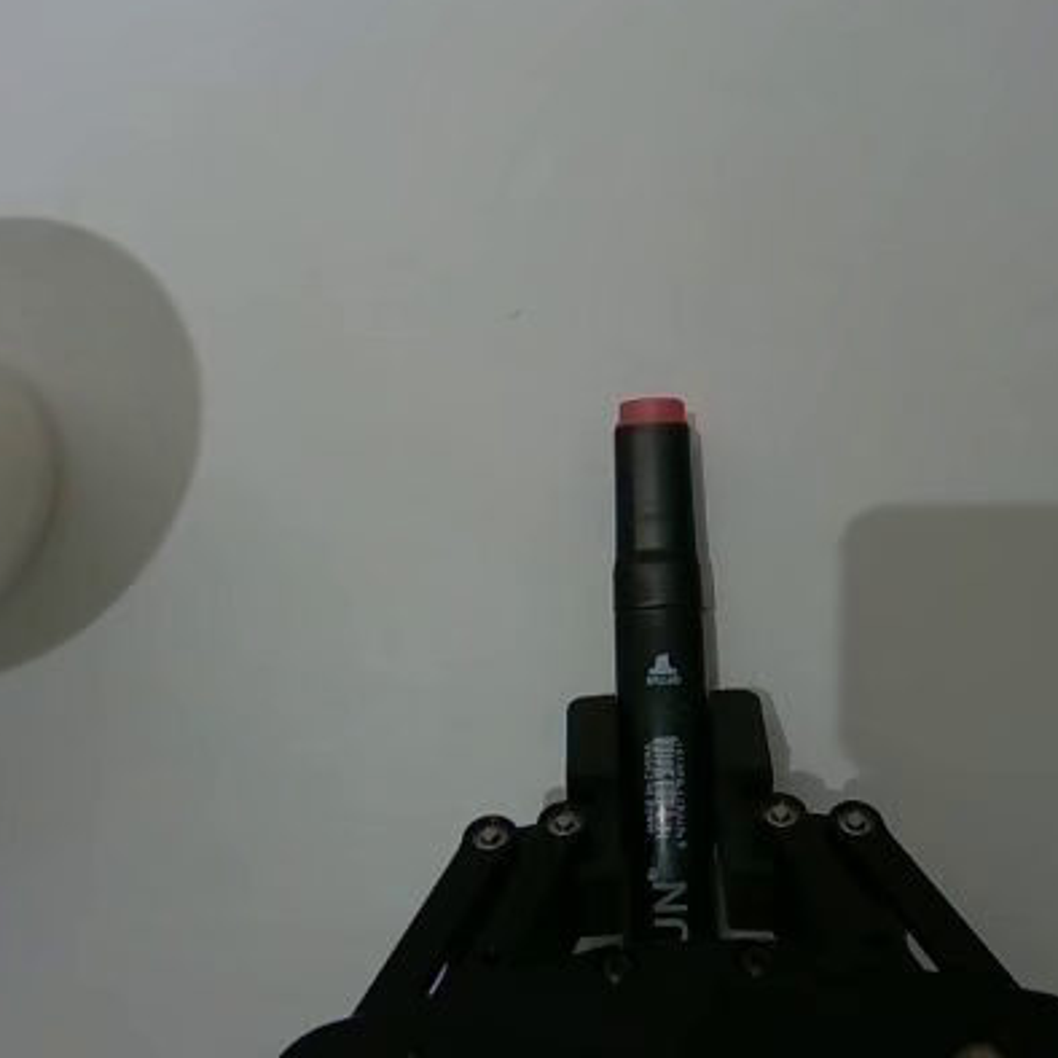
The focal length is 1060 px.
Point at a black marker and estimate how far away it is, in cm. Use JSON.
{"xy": [659, 581], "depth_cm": 15.6}
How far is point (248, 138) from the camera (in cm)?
22.1
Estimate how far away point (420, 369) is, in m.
0.20
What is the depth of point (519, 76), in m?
0.22
